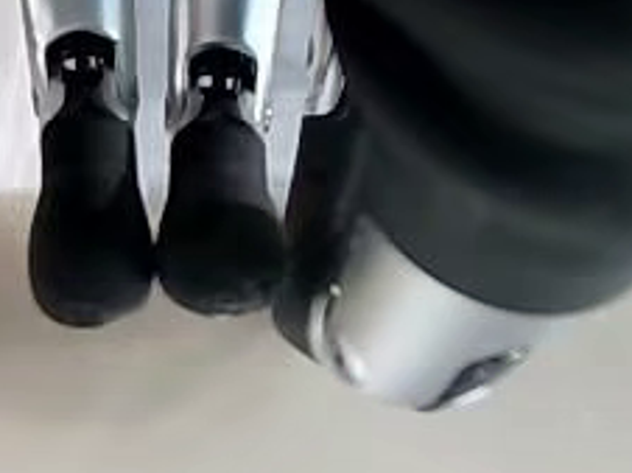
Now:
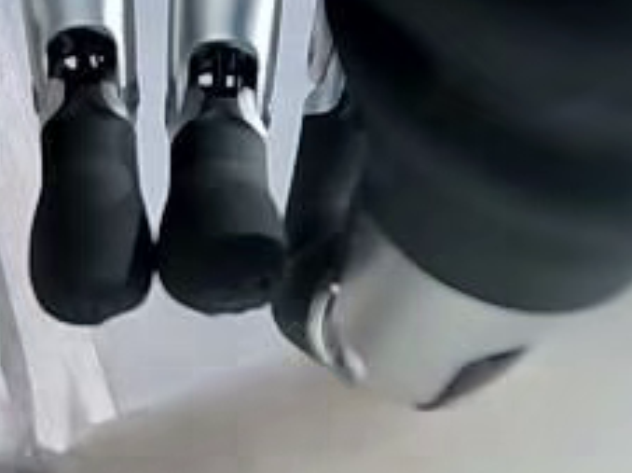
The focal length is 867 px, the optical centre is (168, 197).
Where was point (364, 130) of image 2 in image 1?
on the gripper
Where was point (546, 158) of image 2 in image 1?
on the gripper
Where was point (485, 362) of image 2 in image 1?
on the gripper
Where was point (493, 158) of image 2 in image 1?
on the gripper
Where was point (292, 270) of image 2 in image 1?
on the gripper
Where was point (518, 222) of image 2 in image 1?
on the gripper
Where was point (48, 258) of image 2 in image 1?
on the gripper
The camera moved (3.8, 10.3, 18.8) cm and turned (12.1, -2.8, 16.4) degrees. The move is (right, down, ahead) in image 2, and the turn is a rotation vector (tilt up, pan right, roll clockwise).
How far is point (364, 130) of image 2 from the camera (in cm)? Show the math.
Same point in image 1: it moves with the camera, so can't triangulate
Estimated depth ≈ 8.7 cm
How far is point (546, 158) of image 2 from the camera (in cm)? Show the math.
Same point in image 1: it moves with the camera, so can't triangulate
Estimated depth ≈ 7.4 cm
